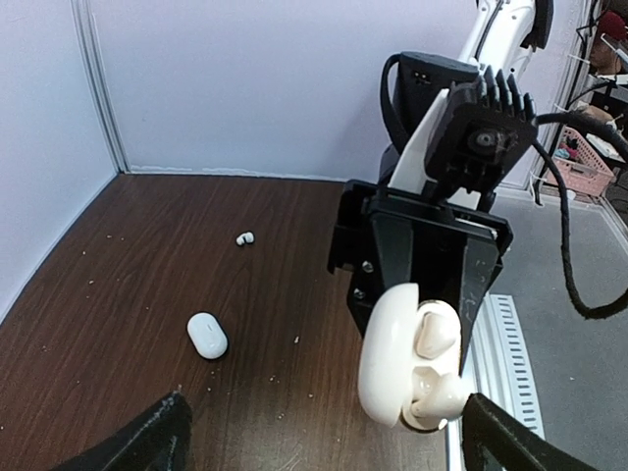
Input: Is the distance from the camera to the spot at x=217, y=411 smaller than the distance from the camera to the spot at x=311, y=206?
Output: yes
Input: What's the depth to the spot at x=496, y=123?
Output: 10.4 centimetres
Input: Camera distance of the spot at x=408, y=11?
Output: 47.1 centimetres
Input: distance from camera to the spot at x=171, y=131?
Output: 68.6 centimetres
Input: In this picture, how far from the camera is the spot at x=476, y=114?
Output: 10.4 centimetres
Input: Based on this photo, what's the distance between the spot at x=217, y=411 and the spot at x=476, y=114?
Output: 36.7 centimetres
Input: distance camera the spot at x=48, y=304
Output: 41.4 centimetres
